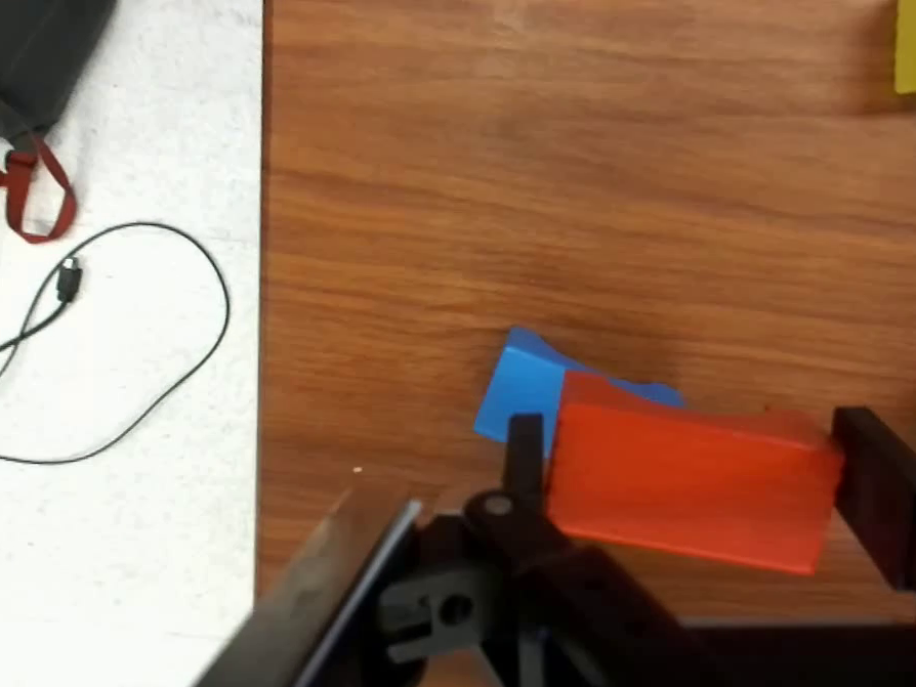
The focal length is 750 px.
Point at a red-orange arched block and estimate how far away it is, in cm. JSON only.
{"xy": [698, 484], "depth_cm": 15.8}
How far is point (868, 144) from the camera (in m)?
0.231
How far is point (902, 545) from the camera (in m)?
0.132
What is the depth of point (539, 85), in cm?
22.9
